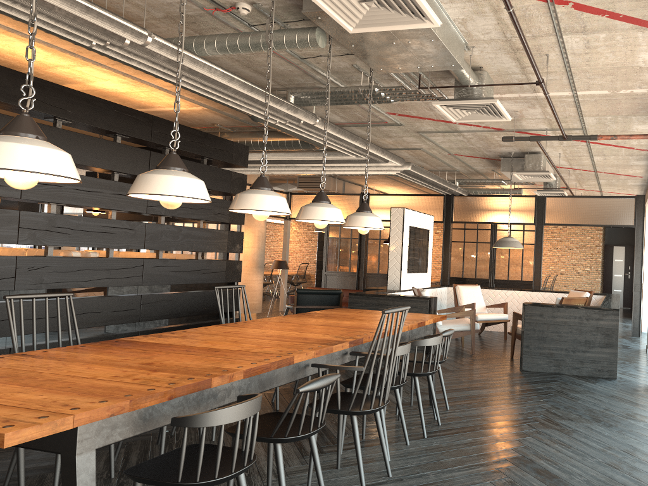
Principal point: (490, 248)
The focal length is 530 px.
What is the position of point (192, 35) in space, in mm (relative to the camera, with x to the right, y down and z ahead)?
(-2497, -1777, 4388)

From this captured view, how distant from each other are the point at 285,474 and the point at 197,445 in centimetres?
98

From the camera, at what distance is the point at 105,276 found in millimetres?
5208

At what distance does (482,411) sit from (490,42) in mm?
3130

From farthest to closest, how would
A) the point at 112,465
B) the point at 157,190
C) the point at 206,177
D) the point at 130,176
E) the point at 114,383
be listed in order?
1. the point at 206,177
2. the point at 130,176
3. the point at 112,465
4. the point at 157,190
5. the point at 114,383

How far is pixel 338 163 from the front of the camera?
7.90 metres

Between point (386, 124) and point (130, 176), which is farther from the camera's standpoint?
point (386, 124)

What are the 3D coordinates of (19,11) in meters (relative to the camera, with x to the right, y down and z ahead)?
(-2.93, -1.47, 3.27)

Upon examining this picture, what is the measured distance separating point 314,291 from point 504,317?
3.11 m

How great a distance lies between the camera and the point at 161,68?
414 cm

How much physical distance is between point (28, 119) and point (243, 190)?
17.7 feet

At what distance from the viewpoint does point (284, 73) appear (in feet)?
17.2

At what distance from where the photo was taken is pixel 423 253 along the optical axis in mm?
9050

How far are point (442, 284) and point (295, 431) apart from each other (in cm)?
870

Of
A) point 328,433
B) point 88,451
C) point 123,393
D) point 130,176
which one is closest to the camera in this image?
point 88,451

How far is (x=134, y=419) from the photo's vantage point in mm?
1866

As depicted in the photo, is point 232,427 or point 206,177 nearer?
point 232,427

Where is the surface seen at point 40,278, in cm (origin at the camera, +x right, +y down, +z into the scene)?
(-396, 27, 462)

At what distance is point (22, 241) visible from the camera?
4476mm

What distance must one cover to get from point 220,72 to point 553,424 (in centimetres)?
394

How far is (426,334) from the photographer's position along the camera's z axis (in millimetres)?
4654

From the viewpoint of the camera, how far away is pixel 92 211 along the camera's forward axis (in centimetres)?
619

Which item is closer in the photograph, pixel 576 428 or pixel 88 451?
pixel 88 451
